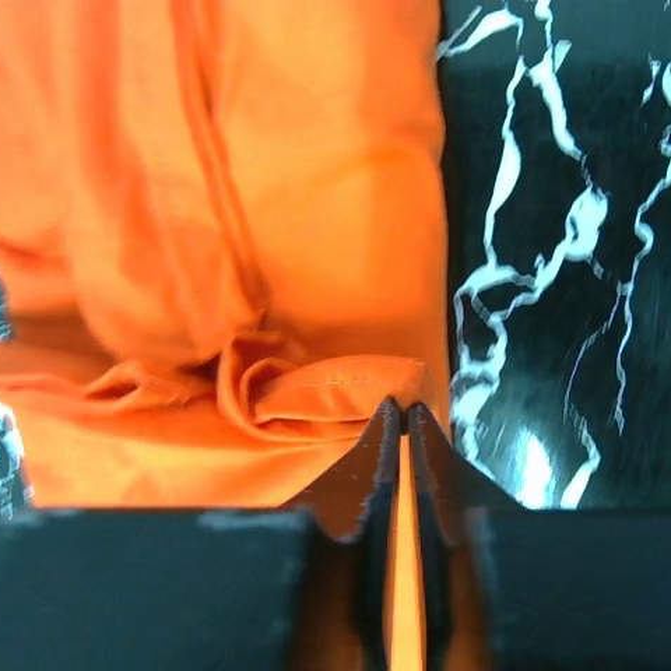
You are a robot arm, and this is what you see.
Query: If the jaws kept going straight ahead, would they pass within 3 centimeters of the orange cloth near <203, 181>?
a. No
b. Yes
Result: a.
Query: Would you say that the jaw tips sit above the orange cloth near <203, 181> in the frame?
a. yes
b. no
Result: b.
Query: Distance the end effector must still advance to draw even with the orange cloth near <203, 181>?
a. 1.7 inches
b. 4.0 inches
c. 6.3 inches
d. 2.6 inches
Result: d.
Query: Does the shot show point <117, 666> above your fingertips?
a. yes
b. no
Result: b.
